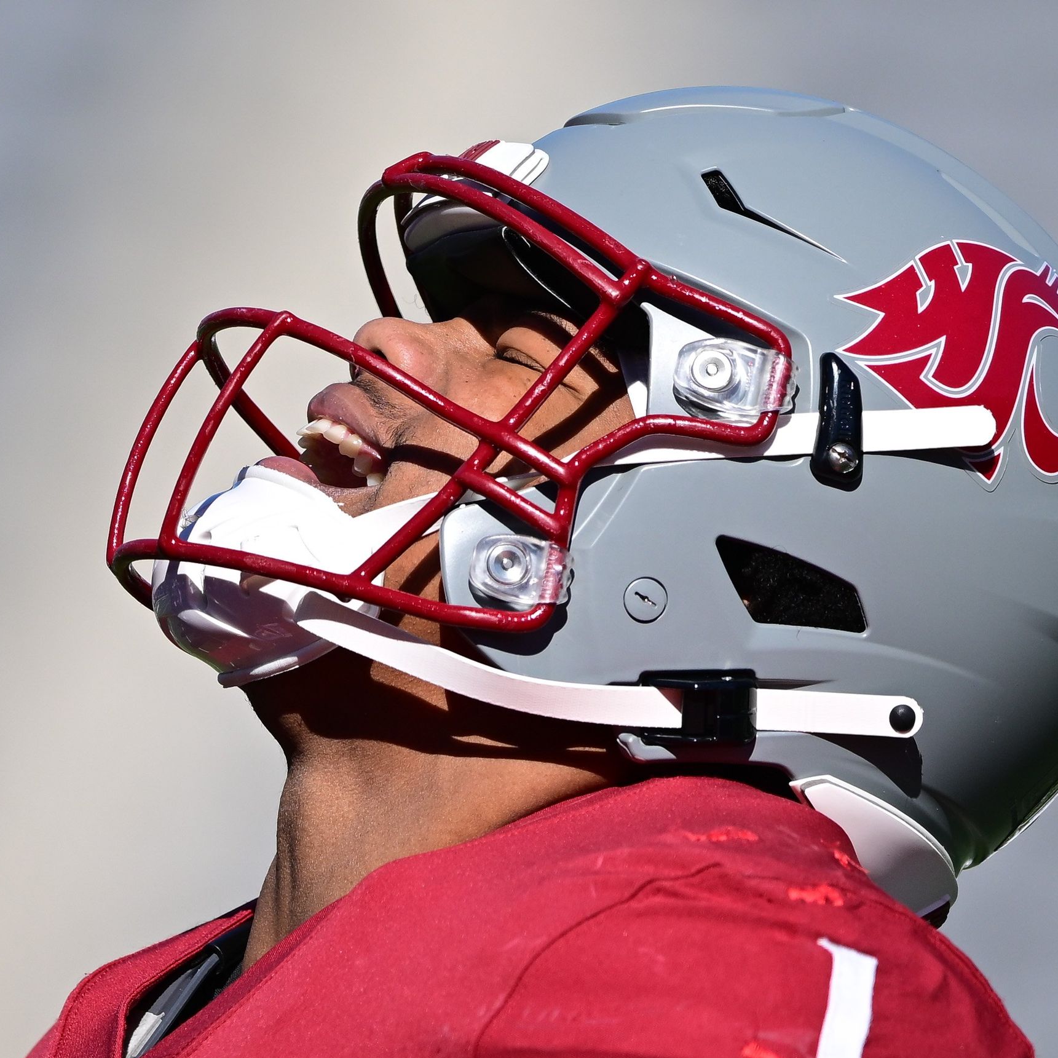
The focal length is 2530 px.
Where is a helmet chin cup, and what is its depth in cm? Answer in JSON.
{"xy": [257, 603], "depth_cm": 89.9}
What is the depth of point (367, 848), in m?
0.904
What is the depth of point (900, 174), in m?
0.930
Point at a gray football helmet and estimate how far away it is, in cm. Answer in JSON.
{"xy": [754, 480], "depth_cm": 86.6}
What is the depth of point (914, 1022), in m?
0.739
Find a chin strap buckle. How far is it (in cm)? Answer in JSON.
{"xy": [709, 706], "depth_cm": 86.6}
